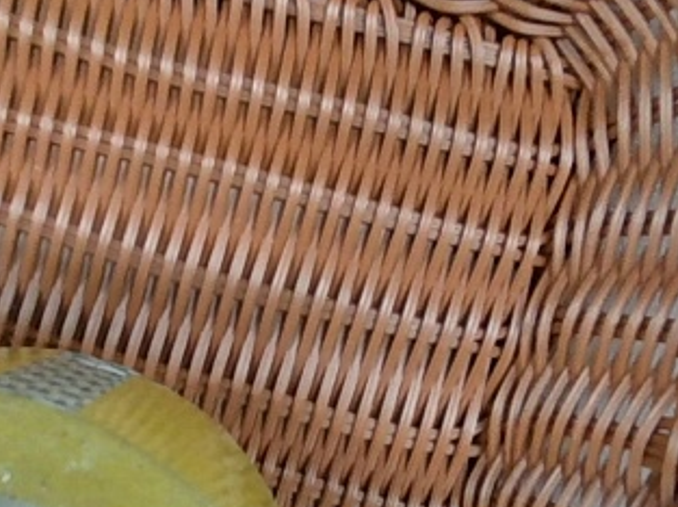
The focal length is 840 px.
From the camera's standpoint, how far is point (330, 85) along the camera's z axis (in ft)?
0.665

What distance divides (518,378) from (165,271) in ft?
0.291

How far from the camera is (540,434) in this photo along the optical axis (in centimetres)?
18.8

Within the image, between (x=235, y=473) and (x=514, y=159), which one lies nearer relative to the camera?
(x=235, y=473)

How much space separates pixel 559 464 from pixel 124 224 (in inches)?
4.53

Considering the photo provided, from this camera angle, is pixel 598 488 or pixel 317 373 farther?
pixel 317 373

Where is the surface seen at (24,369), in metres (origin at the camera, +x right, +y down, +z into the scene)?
(-0.047, 0.017, 0.122)

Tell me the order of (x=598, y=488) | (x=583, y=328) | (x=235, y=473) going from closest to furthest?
(x=235, y=473) < (x=598, y=488) < (x=583, y=328)

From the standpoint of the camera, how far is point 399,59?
20.4 cm

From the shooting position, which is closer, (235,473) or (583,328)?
(235,473)

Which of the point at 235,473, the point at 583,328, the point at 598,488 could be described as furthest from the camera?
the point at 583,328

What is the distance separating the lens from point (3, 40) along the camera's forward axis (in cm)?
19.8

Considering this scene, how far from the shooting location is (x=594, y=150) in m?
0.202

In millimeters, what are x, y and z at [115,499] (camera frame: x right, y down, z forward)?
(-30, 33, 108)

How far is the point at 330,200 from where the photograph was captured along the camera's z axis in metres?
0.204

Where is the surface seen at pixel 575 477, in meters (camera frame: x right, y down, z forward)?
(0.050, 0.047, 0.175)

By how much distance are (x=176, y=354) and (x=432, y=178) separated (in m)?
0.075

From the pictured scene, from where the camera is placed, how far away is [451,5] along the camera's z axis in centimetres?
19.8

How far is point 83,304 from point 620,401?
12.5 centimetres

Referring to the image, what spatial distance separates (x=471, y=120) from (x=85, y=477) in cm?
13.2

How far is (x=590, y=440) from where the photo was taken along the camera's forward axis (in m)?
0.174

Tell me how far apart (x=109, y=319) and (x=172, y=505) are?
10.0cm

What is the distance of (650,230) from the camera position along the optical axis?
0.594 ft
